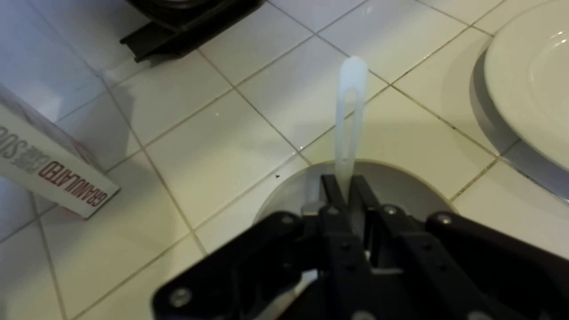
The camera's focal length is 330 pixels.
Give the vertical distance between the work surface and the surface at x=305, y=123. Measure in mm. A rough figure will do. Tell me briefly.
It's 0 mm up.
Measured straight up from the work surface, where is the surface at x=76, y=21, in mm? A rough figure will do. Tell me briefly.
It's 68 mm up.
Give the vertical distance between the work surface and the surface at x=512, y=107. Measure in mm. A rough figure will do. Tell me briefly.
Its height is 20 mm.
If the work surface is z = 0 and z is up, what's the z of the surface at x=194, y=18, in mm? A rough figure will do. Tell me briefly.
Its height is 36 mm.
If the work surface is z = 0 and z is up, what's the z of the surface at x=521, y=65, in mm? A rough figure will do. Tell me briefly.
It's 17 mm up.
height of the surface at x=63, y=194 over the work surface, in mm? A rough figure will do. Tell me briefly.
It's 41 mm up.
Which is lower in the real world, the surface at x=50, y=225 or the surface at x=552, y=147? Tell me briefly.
It's the surface at x=50, y=225.
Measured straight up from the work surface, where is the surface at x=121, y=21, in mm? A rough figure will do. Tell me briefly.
It's 47 mm up.
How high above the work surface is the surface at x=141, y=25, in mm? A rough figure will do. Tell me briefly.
It's 34 mm up.
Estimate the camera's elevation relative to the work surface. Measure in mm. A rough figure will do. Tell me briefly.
The camera is at 243 mm.
